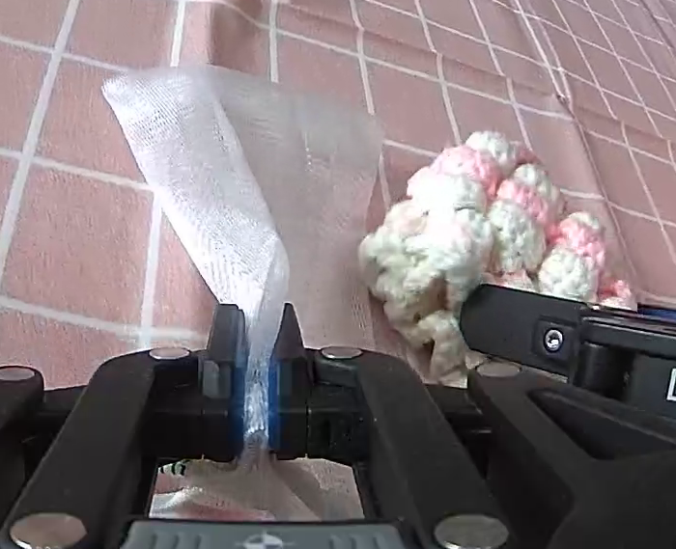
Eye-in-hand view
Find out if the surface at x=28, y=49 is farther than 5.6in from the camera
Yes.

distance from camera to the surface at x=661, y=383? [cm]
The surface at x=661, y=383 sits about 12.3cm away.

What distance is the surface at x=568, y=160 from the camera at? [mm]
Its depth is about 304mm.

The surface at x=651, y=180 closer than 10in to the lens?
No.

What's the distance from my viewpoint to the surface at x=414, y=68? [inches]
Its depth is about 11.4in.

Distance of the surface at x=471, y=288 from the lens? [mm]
The surface at x=471, y=288 sits about 187mm away.

